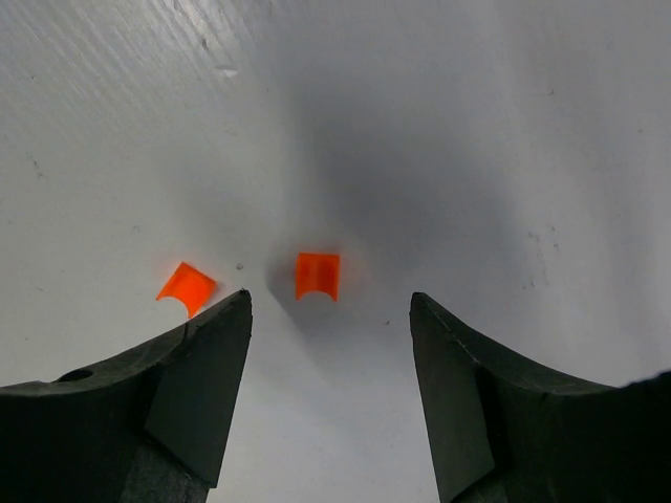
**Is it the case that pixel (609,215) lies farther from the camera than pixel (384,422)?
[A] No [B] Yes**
[A]

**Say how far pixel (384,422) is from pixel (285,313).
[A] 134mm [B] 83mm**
[B]

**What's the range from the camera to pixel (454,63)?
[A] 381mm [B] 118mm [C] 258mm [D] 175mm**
[B]

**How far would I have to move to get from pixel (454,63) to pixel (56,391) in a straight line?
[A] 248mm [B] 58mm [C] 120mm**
[C]

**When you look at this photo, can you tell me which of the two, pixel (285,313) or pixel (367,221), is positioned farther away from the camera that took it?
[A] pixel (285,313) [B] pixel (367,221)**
[A]

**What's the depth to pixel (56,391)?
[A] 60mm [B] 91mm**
[A]

